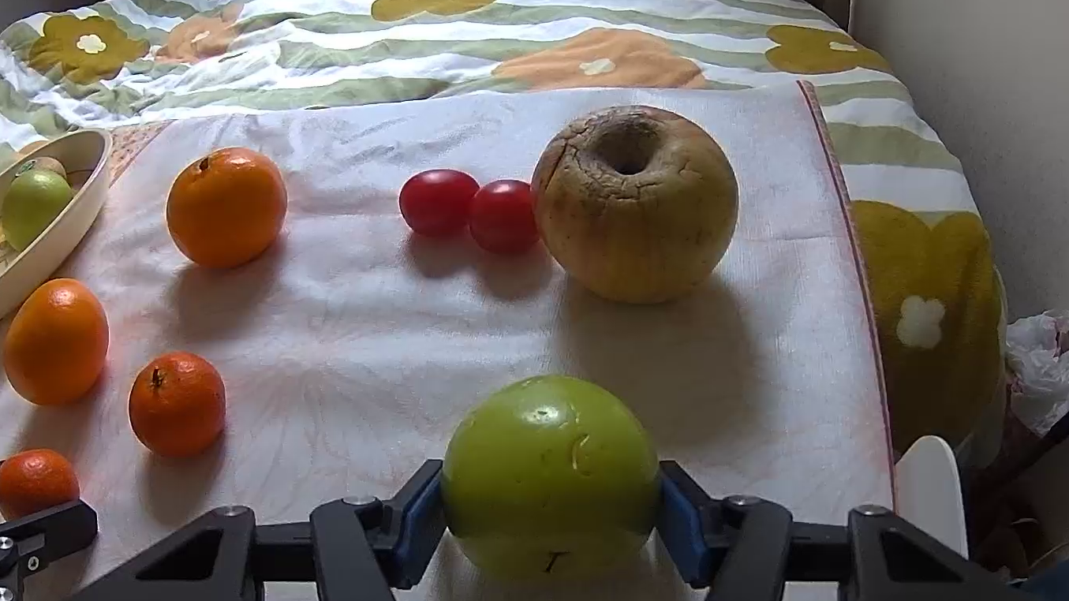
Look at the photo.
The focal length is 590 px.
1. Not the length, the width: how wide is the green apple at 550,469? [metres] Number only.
0.05
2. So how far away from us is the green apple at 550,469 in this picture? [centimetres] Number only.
11
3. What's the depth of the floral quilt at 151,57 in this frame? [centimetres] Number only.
100
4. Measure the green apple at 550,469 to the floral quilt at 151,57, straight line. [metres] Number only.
1.42
